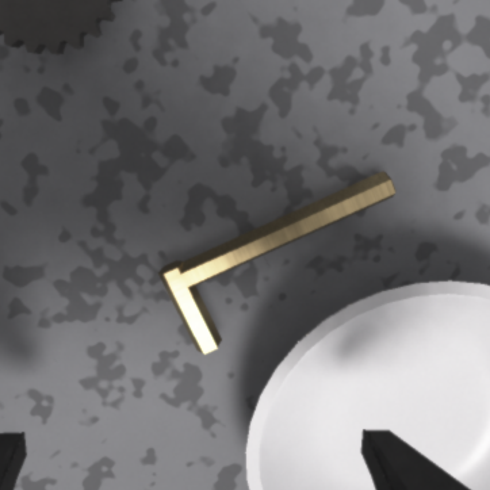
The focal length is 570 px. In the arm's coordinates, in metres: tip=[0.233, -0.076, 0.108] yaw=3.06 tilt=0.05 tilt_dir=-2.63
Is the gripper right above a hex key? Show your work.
Hex key: at (257, 244)
Where the gripper would land: (189, 380)
Gap right in the image ≈ 0.017 m
Gap up in the image ≈ 0.039 m
Image right, in the arm's axes = (cos(yaw), sin(yaw)) = (cos(3.06), sin(3.06)) = (-0.997, 0.082)
Image up, in the arm's axes = (-sin(yaw), cos(yaw)) = (-0.082, -0.997)
Move = gap right * image right + gap up * image up = 0.017 * (-0.997, 0.082) + 0.039 * (-0.082, -0.997) = (-0.020, -0.037) m
Target = tip + move = (0.233, -0.076) + (-0.020, -0.037) = (0.213, -0.113) m
Distance to move = sqrt((-0.020)^2 + (-0.037)^2) = 0.042 m
Lined up (within 0.02 m)? 0.042 >= 0.02, so no
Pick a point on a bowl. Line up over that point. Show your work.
Bowl: at (437, 394)
Where the gripper would land: (189, 380)
Gap right in the image ≈ 0.065 m
Gap up in the image ≈ -0.004 m
Image right, in the arm's axes = (cos(yaw), sin(yaw)) = (cos(3.06), sin(3.06)) = (-0.997, 0.082)
Image up, in the arm's axes = (-sin(yaw), cos(yaw)) = (-0.082, -0.997)
Move = gap right * image right + gap up * image up = 0.065 * (-0.997, 0.082) + (-0.004) * (-0.082, -0.997) = (-0.064, 0.009) m
Target = tip + move = (0.233, -0.076) + (-0.064, 0.009) = (0.169, -0.067) m
Distance to move = sqrt((-0.064)^2 + 0.009^2) = 0.065 m
Already lined up (within 0.02 m)? 0.065 >= 0.02, so no
